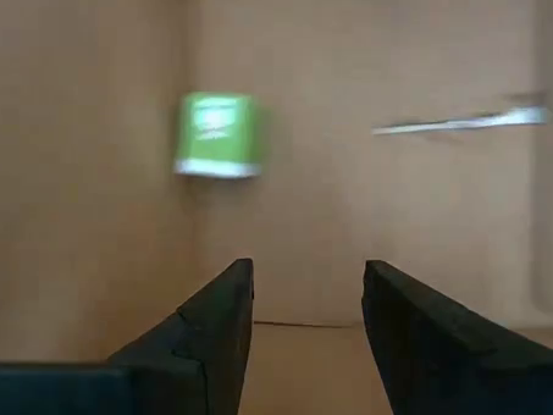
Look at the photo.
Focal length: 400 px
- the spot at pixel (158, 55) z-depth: 7.9 in
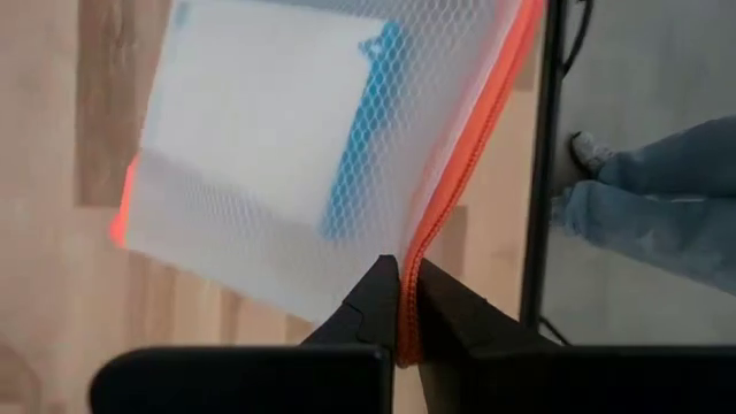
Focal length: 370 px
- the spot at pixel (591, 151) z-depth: 49.1 in
